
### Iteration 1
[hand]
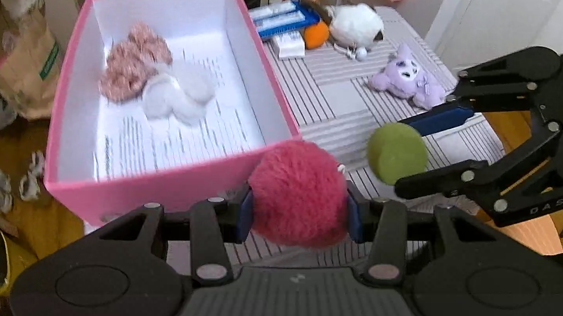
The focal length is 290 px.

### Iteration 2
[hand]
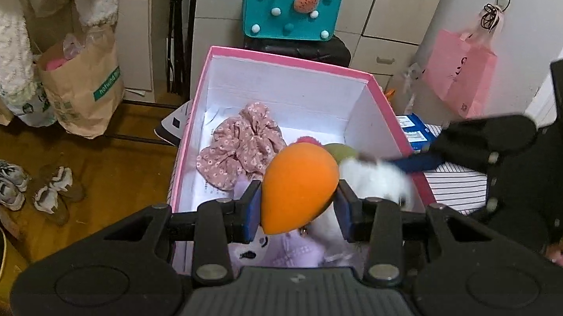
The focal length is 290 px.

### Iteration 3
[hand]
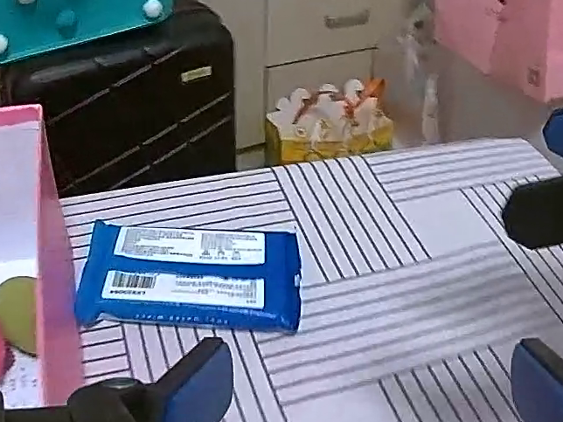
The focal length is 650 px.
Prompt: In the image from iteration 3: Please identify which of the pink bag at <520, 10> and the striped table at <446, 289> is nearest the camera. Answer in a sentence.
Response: Of the pink bag at <520, 10> and the striped table at <446, 289>, nearest the camera position is the striped table.

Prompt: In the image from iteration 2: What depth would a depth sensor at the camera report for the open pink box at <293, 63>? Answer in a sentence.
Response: Seen from the camera, the open pink box at <293, 63> lies at a depth of 13.1 in.

